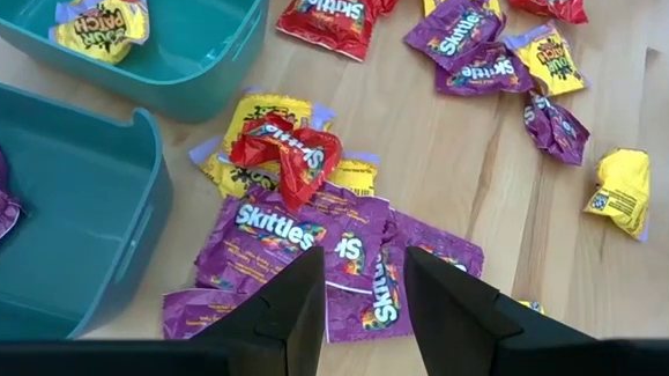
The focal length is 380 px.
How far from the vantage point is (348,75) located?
0.331m

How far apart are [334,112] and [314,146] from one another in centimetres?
4.8

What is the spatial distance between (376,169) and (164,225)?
164mm

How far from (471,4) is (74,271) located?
39.9 centimetres

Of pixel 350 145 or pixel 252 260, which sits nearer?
pixel 252 260

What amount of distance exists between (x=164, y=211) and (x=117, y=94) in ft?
0.375

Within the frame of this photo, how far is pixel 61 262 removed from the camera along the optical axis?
25.1cm

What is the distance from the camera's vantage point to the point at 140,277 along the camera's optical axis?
24.7 cm

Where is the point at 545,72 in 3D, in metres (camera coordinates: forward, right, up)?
(0.338, 0.191, 0.104)

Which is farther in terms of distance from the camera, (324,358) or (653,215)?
(653,215)

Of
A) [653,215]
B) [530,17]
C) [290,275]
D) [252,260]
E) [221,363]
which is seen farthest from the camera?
[530,17]

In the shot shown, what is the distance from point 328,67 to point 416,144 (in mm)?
102

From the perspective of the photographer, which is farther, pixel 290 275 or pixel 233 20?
pixel 233 20

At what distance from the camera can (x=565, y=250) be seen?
30.7 centimetres

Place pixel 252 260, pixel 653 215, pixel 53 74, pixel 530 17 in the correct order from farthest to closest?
pixel 530 17, pixel 653 215, pixel 53 74, pixel 252 260

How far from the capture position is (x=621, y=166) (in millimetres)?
307

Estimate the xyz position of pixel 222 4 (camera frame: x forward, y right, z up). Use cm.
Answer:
(32.8, -9.7, 15.9)

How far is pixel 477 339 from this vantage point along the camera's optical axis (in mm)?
63

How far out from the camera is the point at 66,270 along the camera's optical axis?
0.819ft

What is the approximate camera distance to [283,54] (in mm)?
329

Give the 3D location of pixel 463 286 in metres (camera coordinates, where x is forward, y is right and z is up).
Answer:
(0.078, 0.027, -0.021)

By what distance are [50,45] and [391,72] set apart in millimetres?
247

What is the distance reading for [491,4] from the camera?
368mm
